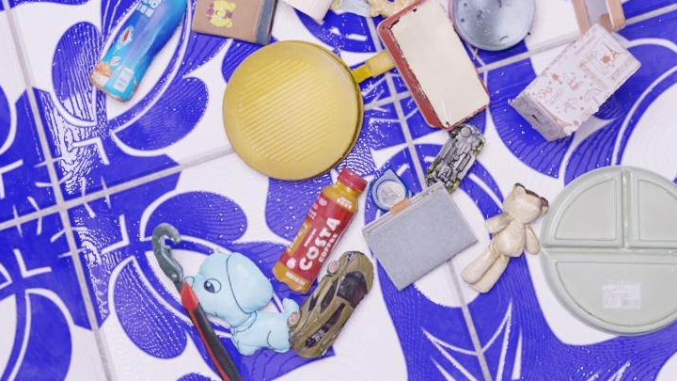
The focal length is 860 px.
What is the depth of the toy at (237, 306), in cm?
117.5
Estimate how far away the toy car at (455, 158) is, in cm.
118.6
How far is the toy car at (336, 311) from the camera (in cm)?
115.7
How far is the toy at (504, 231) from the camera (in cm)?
116.3
